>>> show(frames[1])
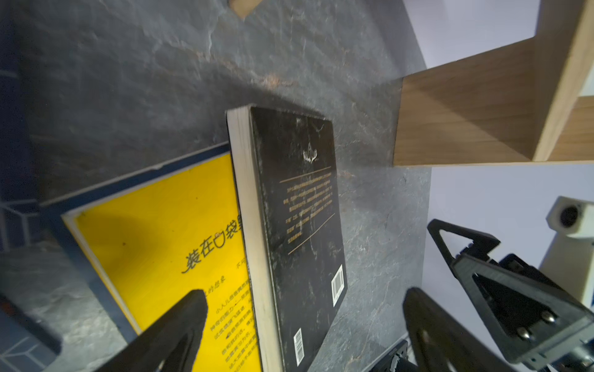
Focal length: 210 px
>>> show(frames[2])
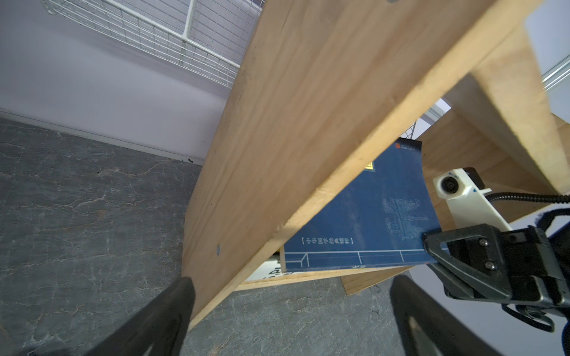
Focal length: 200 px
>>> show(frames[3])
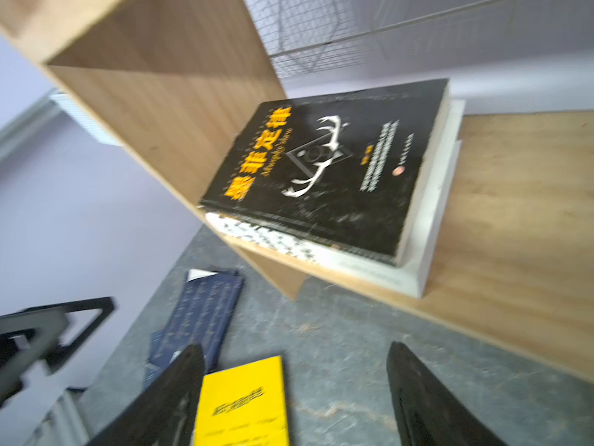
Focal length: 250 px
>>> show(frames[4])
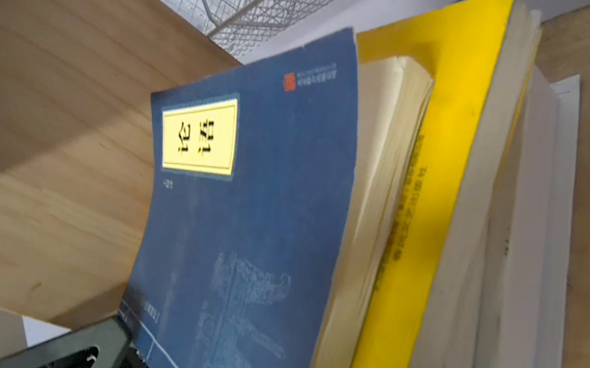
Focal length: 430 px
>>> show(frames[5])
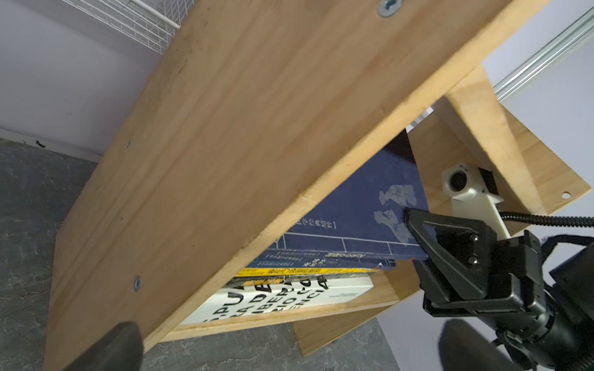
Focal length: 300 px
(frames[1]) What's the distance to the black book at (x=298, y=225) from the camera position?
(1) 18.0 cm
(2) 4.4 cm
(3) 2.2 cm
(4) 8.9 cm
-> 1
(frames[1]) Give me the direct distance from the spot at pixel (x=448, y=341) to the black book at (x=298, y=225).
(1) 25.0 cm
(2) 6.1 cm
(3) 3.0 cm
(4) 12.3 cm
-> 4
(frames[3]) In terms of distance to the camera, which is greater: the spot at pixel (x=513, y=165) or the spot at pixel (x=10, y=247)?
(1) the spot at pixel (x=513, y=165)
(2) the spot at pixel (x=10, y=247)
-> 2
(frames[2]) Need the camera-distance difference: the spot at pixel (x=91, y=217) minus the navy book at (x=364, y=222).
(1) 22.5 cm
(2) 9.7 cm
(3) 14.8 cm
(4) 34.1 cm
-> 3
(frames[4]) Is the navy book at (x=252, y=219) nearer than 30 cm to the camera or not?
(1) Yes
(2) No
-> 1
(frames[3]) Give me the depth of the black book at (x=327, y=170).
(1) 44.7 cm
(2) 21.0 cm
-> 2
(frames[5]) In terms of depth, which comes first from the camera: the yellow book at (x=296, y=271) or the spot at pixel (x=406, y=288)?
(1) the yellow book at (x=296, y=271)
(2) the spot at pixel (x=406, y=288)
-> 1
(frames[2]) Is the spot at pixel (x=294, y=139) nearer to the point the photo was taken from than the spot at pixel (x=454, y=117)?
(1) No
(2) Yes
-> 2
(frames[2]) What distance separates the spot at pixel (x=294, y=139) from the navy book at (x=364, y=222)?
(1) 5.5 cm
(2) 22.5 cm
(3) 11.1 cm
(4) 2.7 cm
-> 3
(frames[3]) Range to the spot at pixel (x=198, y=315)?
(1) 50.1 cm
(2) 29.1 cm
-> 1
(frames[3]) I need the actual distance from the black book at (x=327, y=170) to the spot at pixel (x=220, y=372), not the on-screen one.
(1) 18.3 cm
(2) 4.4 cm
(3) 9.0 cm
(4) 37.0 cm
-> 4
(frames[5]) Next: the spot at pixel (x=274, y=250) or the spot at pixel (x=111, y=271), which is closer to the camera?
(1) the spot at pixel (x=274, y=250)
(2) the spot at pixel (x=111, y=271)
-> 1
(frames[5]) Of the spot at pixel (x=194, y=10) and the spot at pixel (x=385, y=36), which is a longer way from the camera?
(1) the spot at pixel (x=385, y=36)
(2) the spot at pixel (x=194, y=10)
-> 2
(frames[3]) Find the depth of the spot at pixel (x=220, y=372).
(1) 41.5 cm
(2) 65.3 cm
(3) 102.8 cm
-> 1
